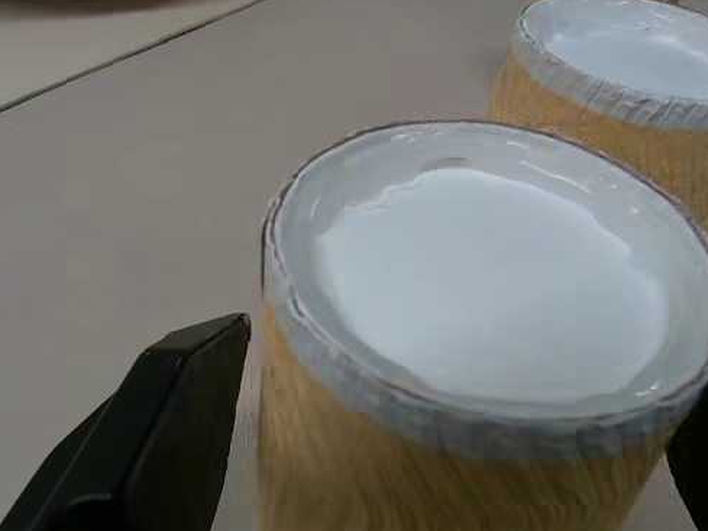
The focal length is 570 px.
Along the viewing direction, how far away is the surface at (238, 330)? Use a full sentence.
The camera depth at the surface at (238, 330) is 0.093 m.
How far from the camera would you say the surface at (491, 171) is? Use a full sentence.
From the viewpoint of this photo, the surface at (491, 171) is 0.083 m away.
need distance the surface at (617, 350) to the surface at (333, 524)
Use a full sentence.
The distance separating the surface at (617, 350) and the surface at (333, 524) is roughly 0.038 m.
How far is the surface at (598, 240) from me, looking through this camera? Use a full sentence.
The estimated depth of the surface at (598, 240) from the camera is 0.073 m.
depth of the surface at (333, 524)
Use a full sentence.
The image puts the surface at (333, 524) at a depth of 0.066 m.
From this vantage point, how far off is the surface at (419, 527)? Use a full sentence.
The camera sees the surface at (419, 527) at a depth of 0.061 m.
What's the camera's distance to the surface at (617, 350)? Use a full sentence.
Looking through the camera, the surface at (617, 350) is about 0.060 m away.
